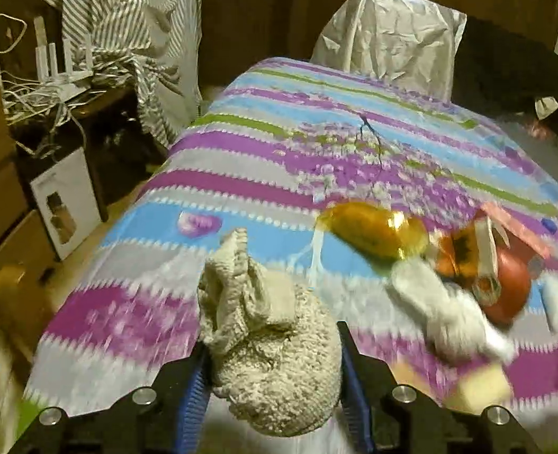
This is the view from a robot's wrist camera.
- How much distance separates the camera from the gold wrapper at (x=374, y=229), in inches? Roughly is fine.
- Approx. 12 inches
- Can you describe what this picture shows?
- A gripper with black and blue jaws is at a cream knitted item over a bed with a colourful cover, with several small items lying to the right and a cluttered table with cables in the background.
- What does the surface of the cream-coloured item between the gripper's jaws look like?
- It has a bumpy, knitted texture.
- Find which of the striped bedspread at (x=326, y=160) and the point at (x=395, y=38) lies farther from the camera.
- The point at (x=395, y=38)
- How much more depth does the striped cloth at (x=125, y=12) have than the beige knitted cloth at (x=268, y=346), in inches? Roughly is fine.
- Approx. 34 inches
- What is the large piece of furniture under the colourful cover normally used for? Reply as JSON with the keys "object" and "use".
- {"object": "bed", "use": "sleeping or resting on"}
- What is the distance between the camera and pixel (x=245, y=67), in inches? Roughly is fine.
- Approx. 95 inches
